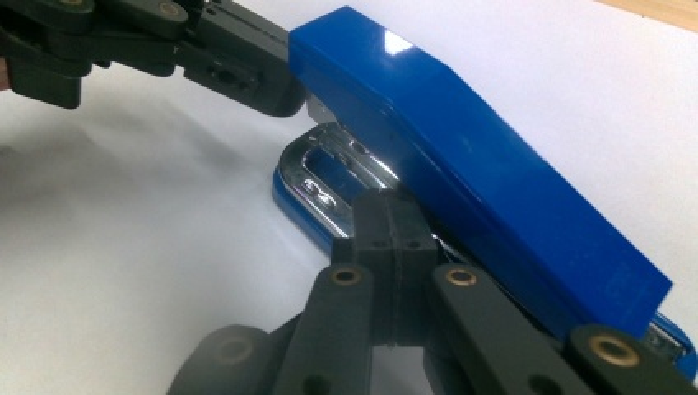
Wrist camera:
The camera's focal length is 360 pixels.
Prompt: For the log: distance between the stapler near (476, 155) and the spot at pixel (568, 48) (mm)? Leave out the unit.
Response: 160

Prompt: For the log: distance between the spot at pixel (679, 104) and the spot at pixel (254, 295) (mm)? Leave out the unit.
Response: 202

Prompt: For the log: distance between the spot at pixel (644, 283) and the spot at pixel (162, 214) (mm)? Leave out the unit.
Response: 146

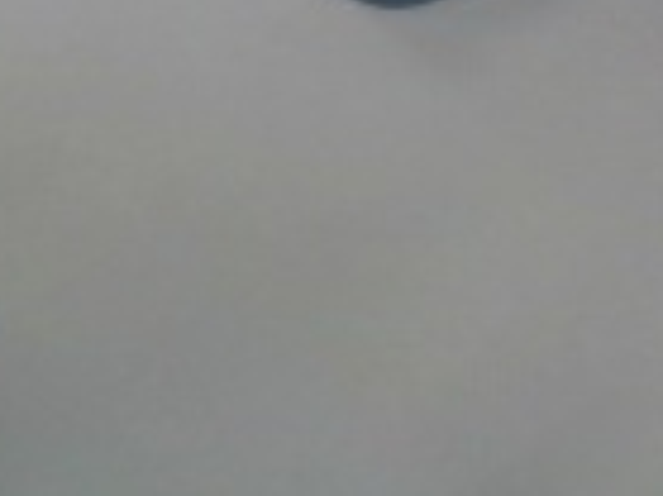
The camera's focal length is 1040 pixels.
Prompt: For the log: distance between the spot at pixel (83, 288) and the spot at pixel (193, 50) (mm)? Leave out the unit.
Response: 79

Prompt: For the log: distance between the spot at pixel (40, 388) and the spot at pixel (641, 121) (mm)? Leave out the unit.
Response: 144

Prompt: For the log: distance between the spot at pixel (584, 7) and the spot at pixel (555, 159) (mm)? Leave out the unit.
Response: 62

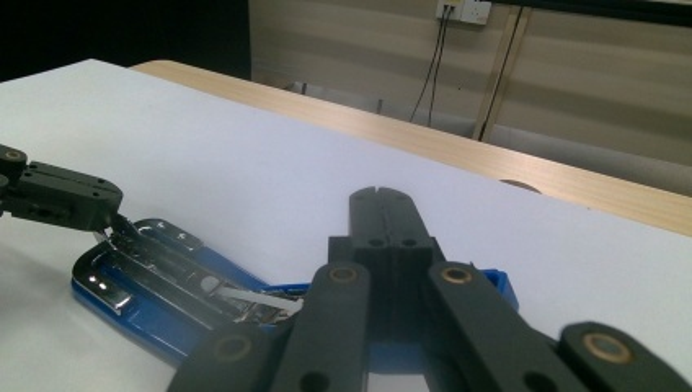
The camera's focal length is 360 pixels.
Prompt: For the log: distance between the spot at pixel (474, 159) and the stapler near (162, 319) (mm)? Leave out the unit.
Response: 302

Prompt: For the log: distance between the spot at pixel (346, 201) and the spot at pixel (616, 61) (mm)? Leave out the unit.
Response: 1272

Prompt: For the log: distance between the spot at pixel (673, 25) and the spot at pixel (498, 170) (mm)? Leave out the unit.
Response: 1116

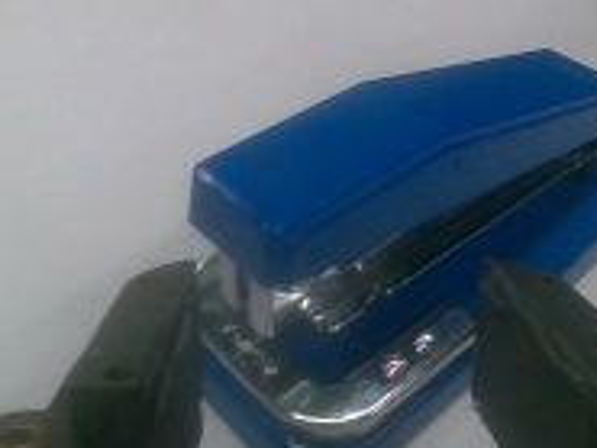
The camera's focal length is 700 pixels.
Prompt: For the log: distance between the spot at pixel (585, 272) and the blue stapler near (424, 217) (mm)? Leave out the unit.
Response: 66

Prompt: For the log: distance between the spot at pixel (482, 233) and the spot at pixel (111, 423) (mm)? Leave out the unit.
Response: 107

Prompt: For the log: distance between the spot at pixel (524, 288) and the spot at pixel (530, 14) (mm)? Leave out the unit.
Response: 201

